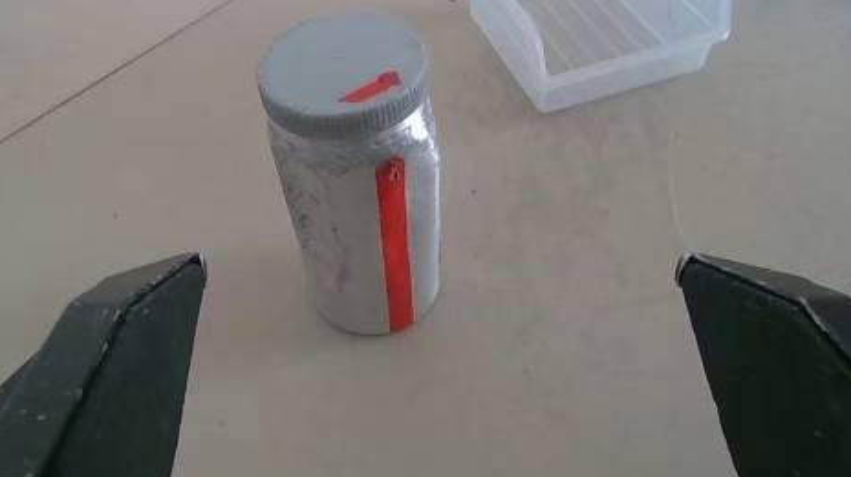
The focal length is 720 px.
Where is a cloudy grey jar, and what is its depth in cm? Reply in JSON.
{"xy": [344, 83], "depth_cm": 19.5}
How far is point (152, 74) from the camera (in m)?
0.38
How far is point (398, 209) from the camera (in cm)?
21.7
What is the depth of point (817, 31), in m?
0.35
